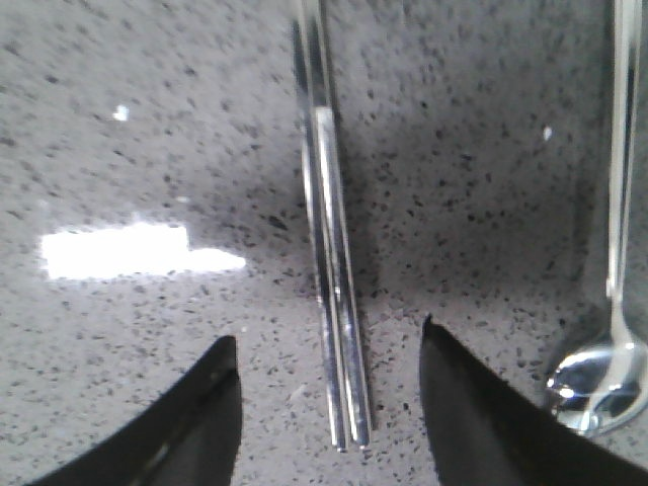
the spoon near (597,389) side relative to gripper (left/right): Right.
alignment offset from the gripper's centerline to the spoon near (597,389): Right: 89 mm and down: 38 mm.
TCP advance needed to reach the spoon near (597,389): 42 mm.
